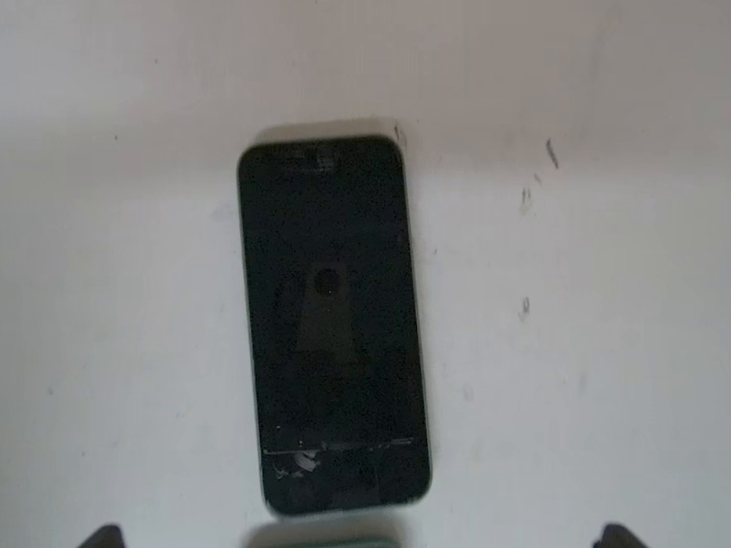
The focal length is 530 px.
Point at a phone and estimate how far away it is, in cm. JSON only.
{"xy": [340, 407], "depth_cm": 21.9}
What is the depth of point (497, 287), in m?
0.235
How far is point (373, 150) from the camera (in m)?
0.226
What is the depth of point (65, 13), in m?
0.227
